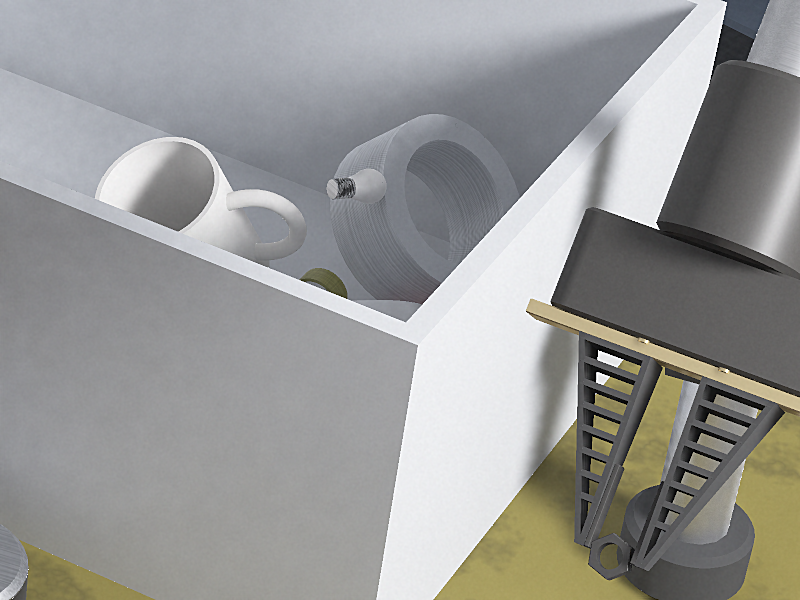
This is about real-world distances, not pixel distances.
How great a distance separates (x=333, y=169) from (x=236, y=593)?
0.41 metres

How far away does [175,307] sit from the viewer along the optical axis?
1.52 metres

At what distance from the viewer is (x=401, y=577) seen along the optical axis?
157.7 centimetres

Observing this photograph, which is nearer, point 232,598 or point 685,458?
point 685,458

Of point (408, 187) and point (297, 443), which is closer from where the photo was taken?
point (297, 443)

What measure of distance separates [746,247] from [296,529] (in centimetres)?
41.5

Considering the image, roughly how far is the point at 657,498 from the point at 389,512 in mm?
316

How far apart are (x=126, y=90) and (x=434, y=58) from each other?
0.749 feet

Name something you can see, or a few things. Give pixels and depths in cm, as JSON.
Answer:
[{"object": "nut", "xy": [596, 551], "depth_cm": 122.5}, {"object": "bulb", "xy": [359, 187], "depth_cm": 174.2}]

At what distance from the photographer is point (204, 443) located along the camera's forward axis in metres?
1.55

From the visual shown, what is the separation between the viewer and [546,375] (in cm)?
169.6

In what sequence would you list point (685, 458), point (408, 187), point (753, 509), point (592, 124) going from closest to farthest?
point (685, 458)
point (592, 124)
point (753, 509)
point (408, 187)

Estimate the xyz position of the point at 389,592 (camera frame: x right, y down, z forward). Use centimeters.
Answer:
(-0.5, 14.7, 156.7)

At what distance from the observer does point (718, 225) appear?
1.21 metres

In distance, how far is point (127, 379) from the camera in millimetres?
1554

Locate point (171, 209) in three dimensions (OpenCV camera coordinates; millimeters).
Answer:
(-134, -53, 1820)

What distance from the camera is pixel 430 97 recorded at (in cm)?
187.2

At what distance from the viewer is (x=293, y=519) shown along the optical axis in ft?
5.08
